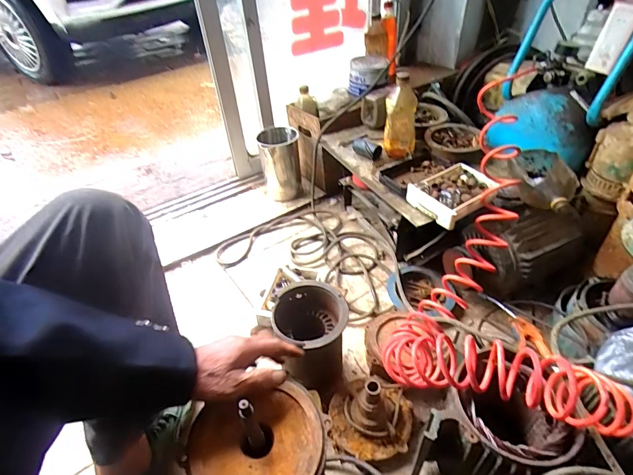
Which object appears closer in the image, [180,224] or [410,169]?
[410,169]

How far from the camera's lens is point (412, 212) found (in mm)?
857

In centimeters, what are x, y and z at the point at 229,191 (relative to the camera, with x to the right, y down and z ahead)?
(-30.3, -15.9, 132.6)

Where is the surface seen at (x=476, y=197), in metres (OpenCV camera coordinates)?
(0.340, -0.084, 0.808)

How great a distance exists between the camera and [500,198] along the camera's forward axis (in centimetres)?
88.5

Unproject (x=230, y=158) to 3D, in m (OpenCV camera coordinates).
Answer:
(-0.313, -0.288, 1.393)

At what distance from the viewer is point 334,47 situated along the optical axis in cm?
125.1

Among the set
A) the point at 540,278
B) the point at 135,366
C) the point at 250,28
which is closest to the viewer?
the point at 135,366

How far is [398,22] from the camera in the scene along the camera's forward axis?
1.289 m

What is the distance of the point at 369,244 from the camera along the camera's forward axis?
43.95 inches

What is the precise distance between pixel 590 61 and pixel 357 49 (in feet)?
2.207

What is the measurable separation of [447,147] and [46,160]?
1.405 m

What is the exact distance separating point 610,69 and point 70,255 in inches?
43.94

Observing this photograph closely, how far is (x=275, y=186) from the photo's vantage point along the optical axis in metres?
1.344

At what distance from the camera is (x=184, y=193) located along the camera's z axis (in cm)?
133.8

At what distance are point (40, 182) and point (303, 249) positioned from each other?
3.321 feet

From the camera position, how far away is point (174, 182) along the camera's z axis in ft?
4.402

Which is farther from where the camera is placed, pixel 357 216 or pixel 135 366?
pixel 357 216

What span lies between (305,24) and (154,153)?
0.703 meters

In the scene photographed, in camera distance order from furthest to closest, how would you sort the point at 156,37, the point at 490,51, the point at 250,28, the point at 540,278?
the point at 156,37 > the point at 490,51 > the point at 250,28 > the point at 540,278

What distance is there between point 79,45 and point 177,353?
2.060m

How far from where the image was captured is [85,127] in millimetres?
1595

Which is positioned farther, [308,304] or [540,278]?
[540,278]
